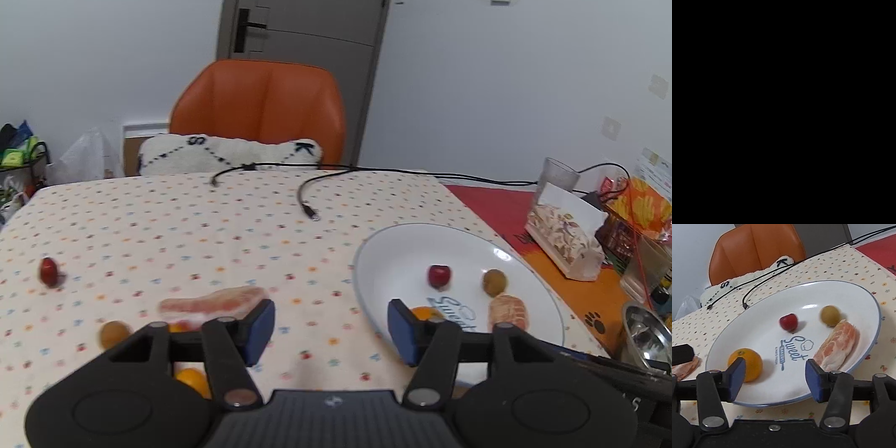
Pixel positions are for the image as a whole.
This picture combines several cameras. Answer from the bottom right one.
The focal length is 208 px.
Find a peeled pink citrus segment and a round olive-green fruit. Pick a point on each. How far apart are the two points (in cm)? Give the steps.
Peeled pink citrus segment: pixel (836, 346), depth ≈ 18.2 cm
Round olive-green fruit: pixel (830, 316), depth ≈ 23.7 cm
Gap across the image ≈ 2.8 cm
Depth gap = 23.7 - 18.2 = 5.5 cm
Distance = √(gap across the image² + depth gap²) = √(2.8² + 5.5²) = 6.2 cm
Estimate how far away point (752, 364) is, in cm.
21.2
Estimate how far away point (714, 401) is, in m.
0.07
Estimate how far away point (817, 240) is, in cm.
165.5
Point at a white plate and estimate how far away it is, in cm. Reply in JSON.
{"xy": [866, 302], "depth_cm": 21.1}
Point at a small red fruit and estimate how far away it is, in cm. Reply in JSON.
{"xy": [789, 321], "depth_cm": 26.6}
